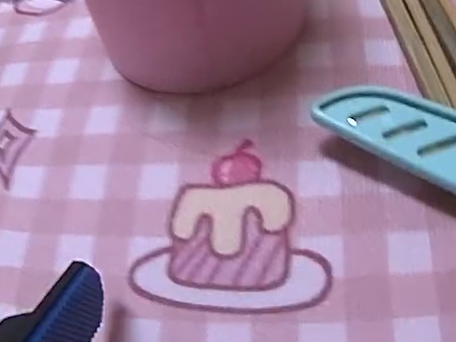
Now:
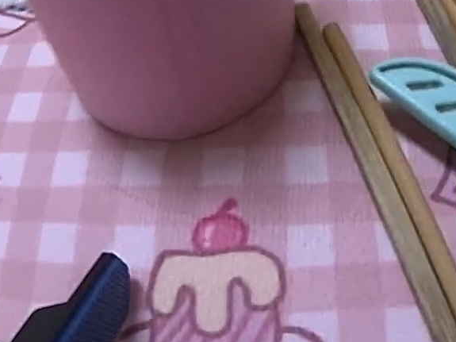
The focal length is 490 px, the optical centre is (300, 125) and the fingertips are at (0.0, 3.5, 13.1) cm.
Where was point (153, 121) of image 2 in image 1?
[179, 75]
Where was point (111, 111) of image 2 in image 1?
[141, 68]
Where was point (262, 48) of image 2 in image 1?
[277, 13]
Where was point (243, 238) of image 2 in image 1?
[258, 172]
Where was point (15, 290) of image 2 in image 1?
[47, 225]
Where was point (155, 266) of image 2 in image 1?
[177, 197]
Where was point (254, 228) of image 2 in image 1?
[268, 164]
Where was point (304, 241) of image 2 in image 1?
[314, 175]
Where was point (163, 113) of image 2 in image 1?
[189, 68]
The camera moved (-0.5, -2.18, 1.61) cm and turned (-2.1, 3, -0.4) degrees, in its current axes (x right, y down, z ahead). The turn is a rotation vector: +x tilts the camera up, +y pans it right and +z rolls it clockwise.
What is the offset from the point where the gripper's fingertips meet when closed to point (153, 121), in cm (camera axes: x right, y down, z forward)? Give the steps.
Match in image 1: (179, 75)
Lens distortion: small
With the camera's turn undone = (179, 75) rotated by (2.1, -3, 0.4) degrees = (151, 55)
Parallax in y = 55 − 121 = -66 px
Pixels from centre = 55 − 125 = -70 px
Depth = (focal length × move down − pixels from centre × move ahead) ÷ parallax = (490 × (-2.18) − (-70) × 1.61) ÷ (-66) = (-1068.2 − (-112.7)) ÷ (-66) = -955.5 ÷ (-66) = 14.5 cm
Right of the camera ≈ -4.5 cm
Down from the camera ≈ -0.2 cm
From the fingertips = (right, down, depth) − fingertips = (-4.5, -0.2, 14.5) − (0.0, 3.5, 13.1) = (-4.5, -3.7, 1.4) cm
If I closed now, would that point be between the fingertips? no
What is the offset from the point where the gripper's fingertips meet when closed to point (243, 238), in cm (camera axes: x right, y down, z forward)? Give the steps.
Match in image 1: (258, 172)
Lens distortion: small
With the camera's turn undone = (258, 172) rotated by (2.1, -3, 0.4) degrees = (232, 154)
Parallax in y = 154 − 238 = -84 px
Pixels from centre = 154 − 125 = 29 px
Depth = (focal length × move down − pixels from centre × move ahead) ÷ parallax = (490 × (-2.18) − 29 × 1.61) ÷ (-84) = (-1068.2 − 46.69) ÷ (-84) = -1114.89 ÷ (-84) = 13.3 cm
Right of the camera = (x − centre x) × depth ÷ focal length = (243 − 300) × 13.3 ÷ 490 = -1.5 cm
Down from the camera = (y − centre y) × depth ÷ focal length = (238 − 125) × 13.3 ÷ 490 = 3.1 cm
From the fingertips = (right, down, depth) − fingertips = (-1.5, 3.1, 13.3) − (0.0, 3.5, 13.1) = (-1.5, -0.4, 0.2) cm
If I closed now, would that point be between the fingertips? yes
